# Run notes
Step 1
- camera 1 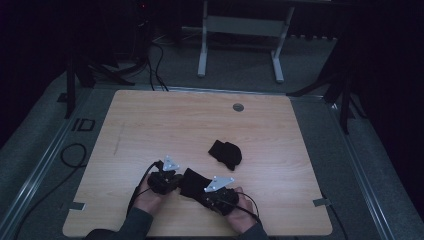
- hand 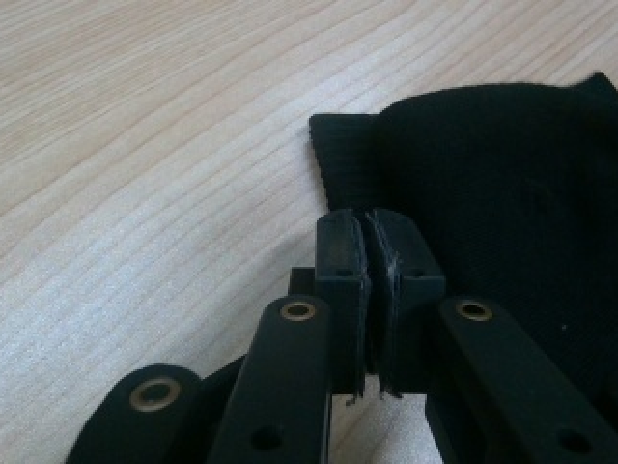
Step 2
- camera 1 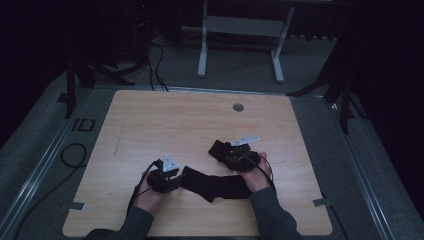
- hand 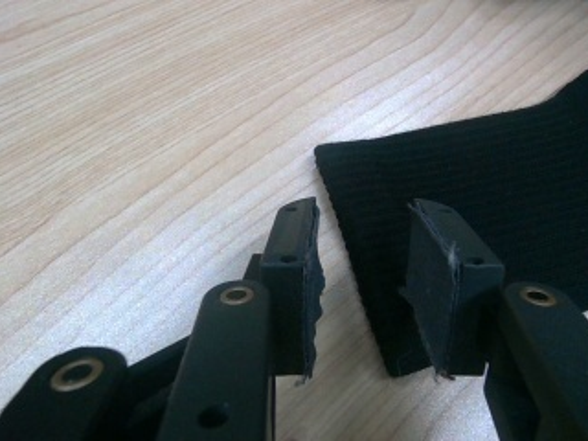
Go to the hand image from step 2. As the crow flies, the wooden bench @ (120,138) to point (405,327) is 118 mm.
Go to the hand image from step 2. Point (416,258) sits 90 mm from the camera.
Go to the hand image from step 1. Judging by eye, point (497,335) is 62 mm from the camera.
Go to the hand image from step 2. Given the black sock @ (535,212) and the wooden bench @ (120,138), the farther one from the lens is the wooden bench.
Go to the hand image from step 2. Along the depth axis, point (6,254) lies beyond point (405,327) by 33 mm.
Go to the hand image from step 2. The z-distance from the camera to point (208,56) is 164 mm.
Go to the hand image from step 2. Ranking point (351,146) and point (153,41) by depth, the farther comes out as point (153,41).
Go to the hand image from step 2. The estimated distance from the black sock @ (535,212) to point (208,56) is 136 mm.
